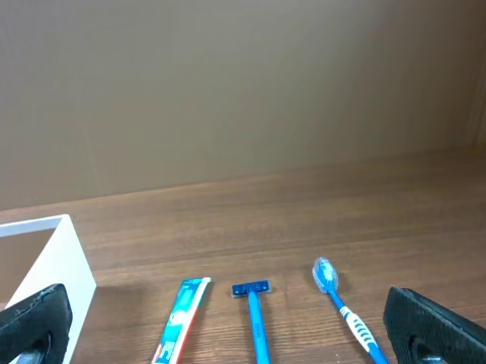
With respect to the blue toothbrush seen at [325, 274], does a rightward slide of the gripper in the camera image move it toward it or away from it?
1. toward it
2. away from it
1. toward it

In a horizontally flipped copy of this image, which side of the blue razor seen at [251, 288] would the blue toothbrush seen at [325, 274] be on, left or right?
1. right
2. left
2. left

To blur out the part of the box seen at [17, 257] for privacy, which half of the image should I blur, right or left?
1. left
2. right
1. left

